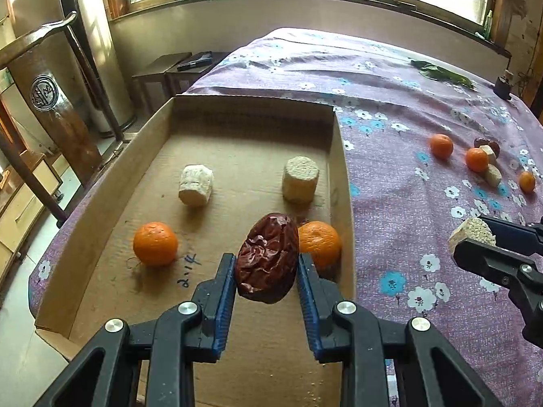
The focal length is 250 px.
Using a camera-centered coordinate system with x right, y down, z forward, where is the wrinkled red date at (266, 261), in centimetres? (0.0, 2.9, 10.7)
